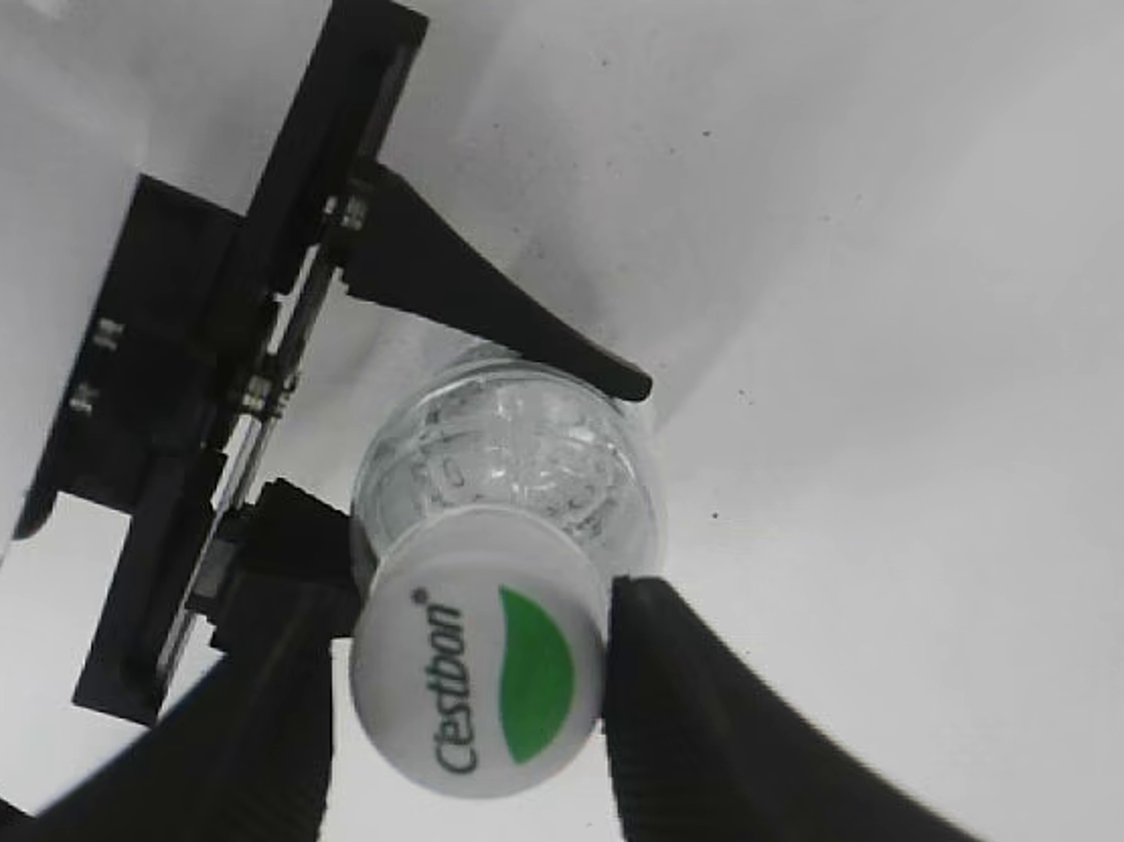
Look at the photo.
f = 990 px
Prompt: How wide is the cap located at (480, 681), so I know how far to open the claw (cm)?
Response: 2.9

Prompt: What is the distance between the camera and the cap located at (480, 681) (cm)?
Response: 11.3

